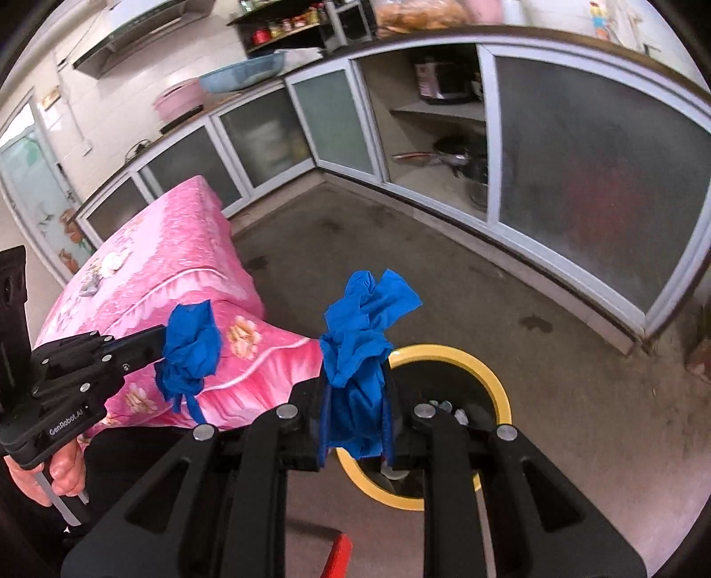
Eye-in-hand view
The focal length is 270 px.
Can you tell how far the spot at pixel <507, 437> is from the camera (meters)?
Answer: approximately 0.062m
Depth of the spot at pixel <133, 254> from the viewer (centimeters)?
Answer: approximately 43.6cm
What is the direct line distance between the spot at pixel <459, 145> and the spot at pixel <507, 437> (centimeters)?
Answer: approximately 130.2cm
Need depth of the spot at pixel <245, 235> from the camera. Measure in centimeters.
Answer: approximately 143.8cm
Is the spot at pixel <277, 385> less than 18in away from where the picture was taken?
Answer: yes
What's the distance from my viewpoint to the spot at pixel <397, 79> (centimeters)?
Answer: approximately 83.4cm
